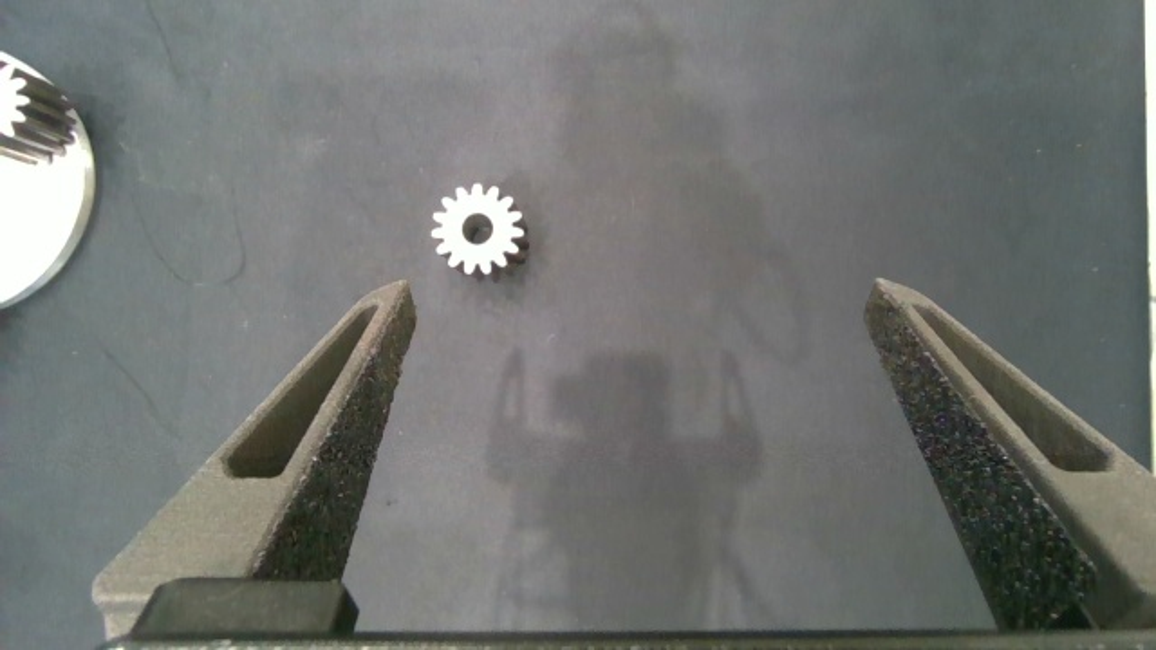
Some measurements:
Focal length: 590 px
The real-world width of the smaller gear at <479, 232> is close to 4.1cm.
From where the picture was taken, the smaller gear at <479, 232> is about 28.4cm away.
